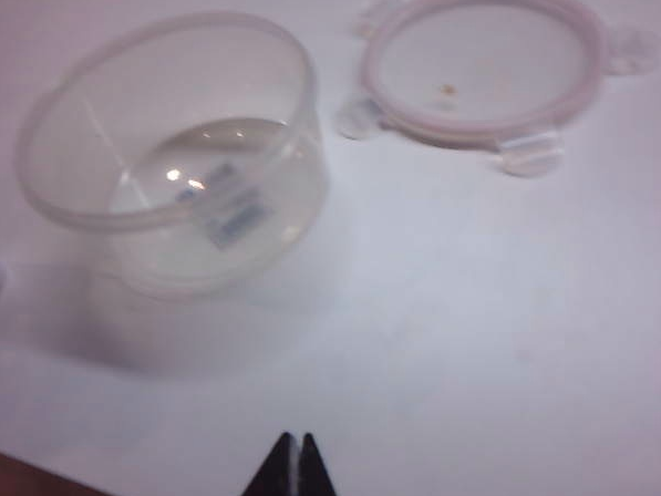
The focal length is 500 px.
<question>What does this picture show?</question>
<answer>A slightly blurry view of an open, transparent round container next to its detached lid with a pinkish rim on a white surface, with the dark tips of a gripper at the bottom.</answer>
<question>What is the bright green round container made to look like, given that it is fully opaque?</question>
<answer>The round container is actually clear and see-through, not bright green or opaque.</answer>
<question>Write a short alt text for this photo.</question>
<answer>A clear round container and a separate lid with clip tabs on a white surface, with dark gripper tips at the bottom edge.</answer>
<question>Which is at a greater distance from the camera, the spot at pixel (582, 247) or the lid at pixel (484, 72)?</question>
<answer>the lid at pixel (484, 72)</answer>
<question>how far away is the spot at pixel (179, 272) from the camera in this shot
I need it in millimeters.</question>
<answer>290 millimeters</answer>
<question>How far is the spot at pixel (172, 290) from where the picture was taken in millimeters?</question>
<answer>284 millimeters</answer>
